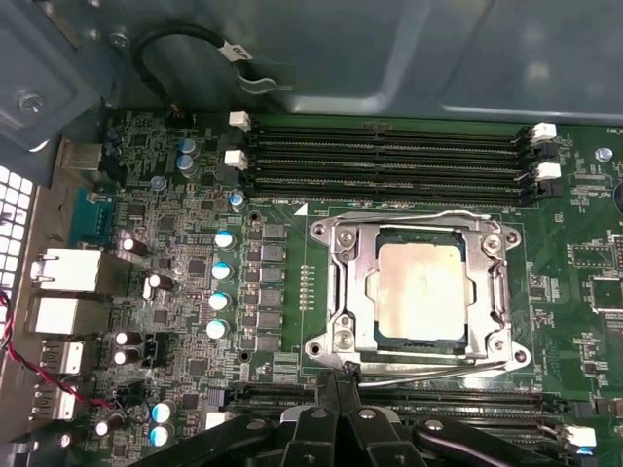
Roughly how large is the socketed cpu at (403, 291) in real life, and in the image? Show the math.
True size ≈ 4.5 cm
Edge pixels: (367, 291), (464, 291)
Size in the image = 464 − 367 = 97 px
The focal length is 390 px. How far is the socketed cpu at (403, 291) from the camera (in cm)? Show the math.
Depth = focal length × true size / size in the image = 390 × 4.5 / 97 = 18.1 cm
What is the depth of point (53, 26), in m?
0.12
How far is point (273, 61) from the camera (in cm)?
17.2
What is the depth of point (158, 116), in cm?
20.5
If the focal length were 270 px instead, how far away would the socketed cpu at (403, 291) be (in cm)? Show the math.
Depth = focal length × true size / size in the image = 270 × 4.5 / 97 = 12.5 cm
